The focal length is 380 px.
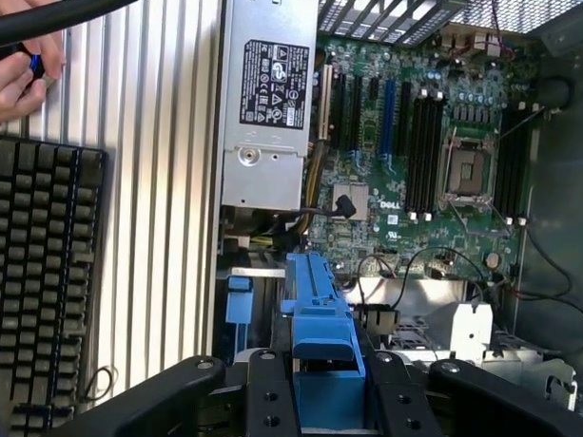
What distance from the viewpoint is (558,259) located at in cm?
44.8

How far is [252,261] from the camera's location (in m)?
0.330

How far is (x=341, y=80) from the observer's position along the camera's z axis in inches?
17.57

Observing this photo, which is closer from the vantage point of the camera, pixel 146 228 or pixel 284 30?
pixel 284 30

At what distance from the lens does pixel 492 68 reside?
48.5 centimetres

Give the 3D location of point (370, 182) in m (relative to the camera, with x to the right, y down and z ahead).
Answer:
(0.098, -0.044, 0.469)

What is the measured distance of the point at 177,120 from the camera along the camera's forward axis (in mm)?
450

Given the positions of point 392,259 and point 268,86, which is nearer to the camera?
point 268,86

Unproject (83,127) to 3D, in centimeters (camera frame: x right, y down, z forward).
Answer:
(-24.2, -10.6, 43.2)

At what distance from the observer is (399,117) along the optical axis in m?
0.467

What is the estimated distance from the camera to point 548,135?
18.98 inches

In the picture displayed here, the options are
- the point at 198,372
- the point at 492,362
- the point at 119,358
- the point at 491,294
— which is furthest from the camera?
the point at 491,294

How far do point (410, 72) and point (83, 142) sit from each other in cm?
40.3

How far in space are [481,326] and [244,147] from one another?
32.8 cm

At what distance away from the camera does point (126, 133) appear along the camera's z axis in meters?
0.440

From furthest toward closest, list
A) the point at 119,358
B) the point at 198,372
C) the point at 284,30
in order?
the point at 119,358 > the point at 284,30 > the point at 198,372

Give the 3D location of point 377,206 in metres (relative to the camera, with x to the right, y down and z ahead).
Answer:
(0.108, -0.015, 0.473)

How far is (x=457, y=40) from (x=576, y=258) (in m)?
0.293

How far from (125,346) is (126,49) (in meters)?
0.356

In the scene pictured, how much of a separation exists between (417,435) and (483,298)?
51.0 centimetres

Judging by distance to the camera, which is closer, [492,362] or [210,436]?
[210,436]

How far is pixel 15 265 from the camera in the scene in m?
0.394

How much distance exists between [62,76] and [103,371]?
1.163 ft
